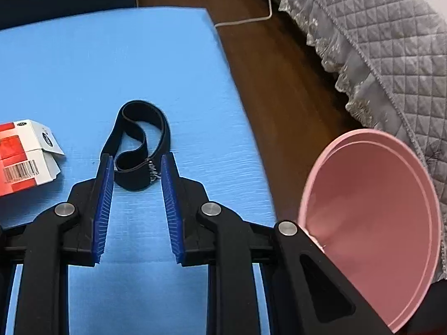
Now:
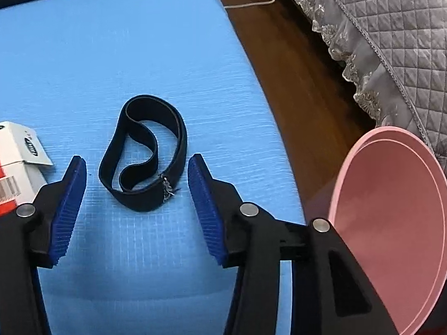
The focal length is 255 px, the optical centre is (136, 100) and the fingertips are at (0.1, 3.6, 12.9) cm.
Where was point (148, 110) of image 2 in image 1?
[140, 112]
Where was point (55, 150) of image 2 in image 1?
[66, 144]
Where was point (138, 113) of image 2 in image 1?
[132, 114]
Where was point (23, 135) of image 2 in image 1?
[41, 131]
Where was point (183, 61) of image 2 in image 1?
[172, 74]
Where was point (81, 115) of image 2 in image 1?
[86, 118]
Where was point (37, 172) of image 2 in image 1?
[51, 158]
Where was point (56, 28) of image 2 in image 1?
[65, 46]
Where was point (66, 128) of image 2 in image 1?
[74, 127]
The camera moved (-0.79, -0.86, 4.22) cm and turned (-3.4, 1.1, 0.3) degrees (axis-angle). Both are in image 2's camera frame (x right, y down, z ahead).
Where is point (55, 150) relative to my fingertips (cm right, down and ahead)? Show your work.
Same point in image 1: (66, 144)
Lens distortion: small
With the camera's turn undone = (66, 144) rotated by (3.4, -1.1, -0.3) degrees = (62, 129)
Disparity in y = 129 − 150 = -21 px
Pixels from centre = 129 − 100 = 29 px
Depth = (focal length × move down − pixels from centre × move ahead) / disparity = (255 × (-0.86) − 29 × 4.22) / (-21) = (-219.3 − 122.38) / (-21) = -341.68 / (-21) = 16.3 cm
Right of the camera ≈ -5.4 cm
Down from the camera ≈ 3.3 cm
From the fingertips = (right, down, depth) − fingertips = (-5.4, 3.3, 16.3) − (0.1, 3.6, 12.9) = (-5.5, -0.3, 3.4) cm
Between the fingers? no
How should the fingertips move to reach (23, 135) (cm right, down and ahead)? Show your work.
Same point in image 1: (41, 131)
Lens distortion: noticeable, but triangulation still works here
With the camera's turn undone = (41, 131) rotated by (3.4, -1.1, -0.3) degrees = (36, 116)
Disparity in y = 116 − 135 = -19 px
Pixels from centre = 116 − 100 = 16 px
Depth = (focal length × move down − pixels from centre × move ahead) / disparity = (255 × (-0.86) − 16 × 4.22) / (-19) = (-219.3 − 67.52) / (-19) = -286.82 / (-19) = 15.1 cm
Right of the camera ≈ -7.2 cm
Down from the camera ≈ 2.2 cm
From the fingertips = (right, down, depth) − fingertips = (-7.2, 2.2, 15.1) − (0.1, 3.6, 12.9) = (-7.3, -1.4, 2.2) cm
Between the fingers? no
